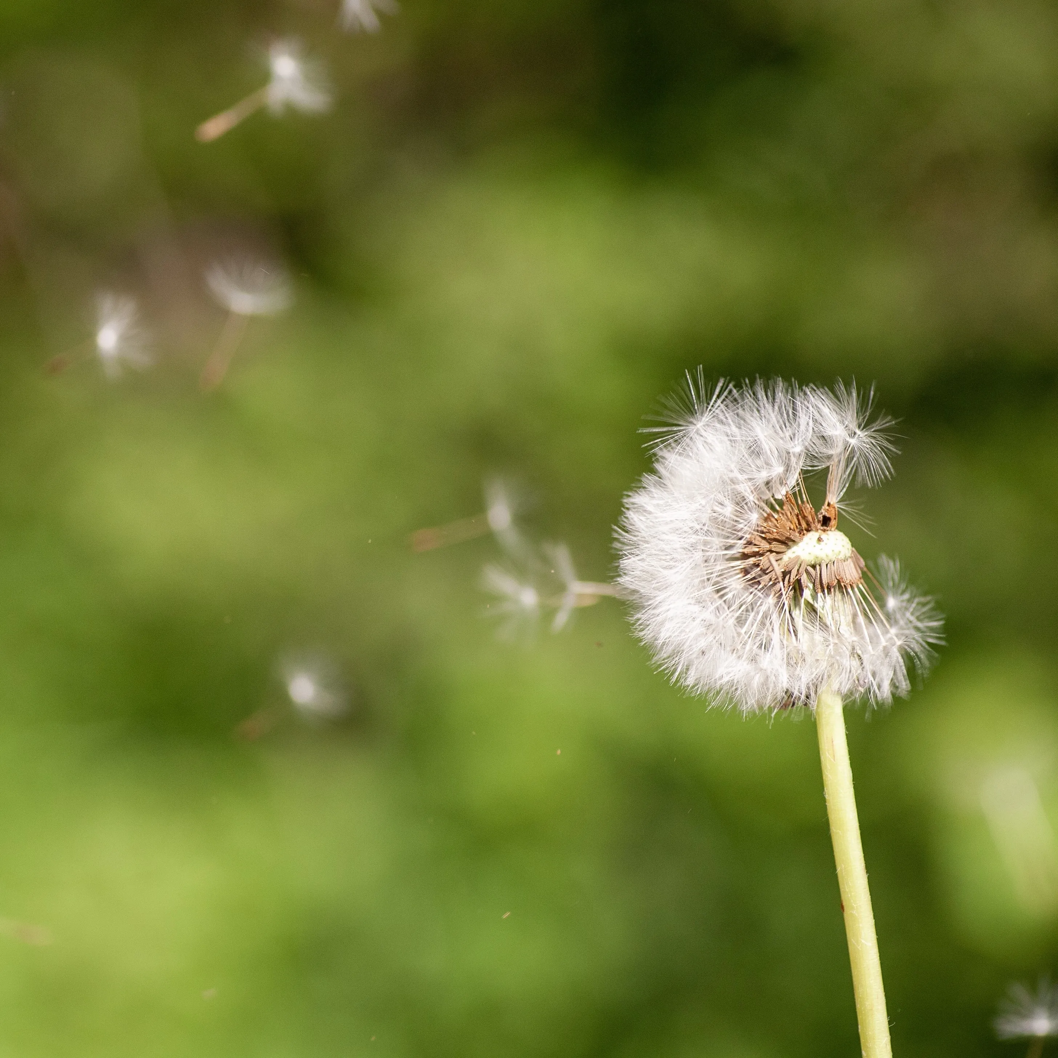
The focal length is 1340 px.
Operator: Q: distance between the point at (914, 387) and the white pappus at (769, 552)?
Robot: 0.070 m.
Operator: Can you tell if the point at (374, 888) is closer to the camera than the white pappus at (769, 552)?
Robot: No.
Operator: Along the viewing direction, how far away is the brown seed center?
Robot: 0.150 m.
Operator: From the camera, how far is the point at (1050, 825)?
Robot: 0.201 m.
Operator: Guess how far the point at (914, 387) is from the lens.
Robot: 0.211 m.
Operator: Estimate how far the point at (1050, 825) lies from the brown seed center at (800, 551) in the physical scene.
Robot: 0.081 m.
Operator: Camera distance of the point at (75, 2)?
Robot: 0.211 m.
